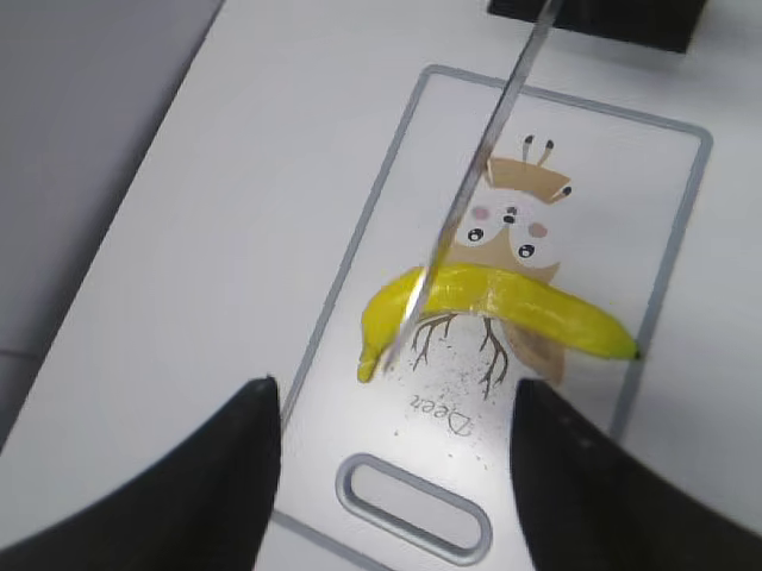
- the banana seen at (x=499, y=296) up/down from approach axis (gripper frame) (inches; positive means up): -3
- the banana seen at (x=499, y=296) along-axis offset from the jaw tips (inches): 10
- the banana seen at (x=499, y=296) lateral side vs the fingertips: right
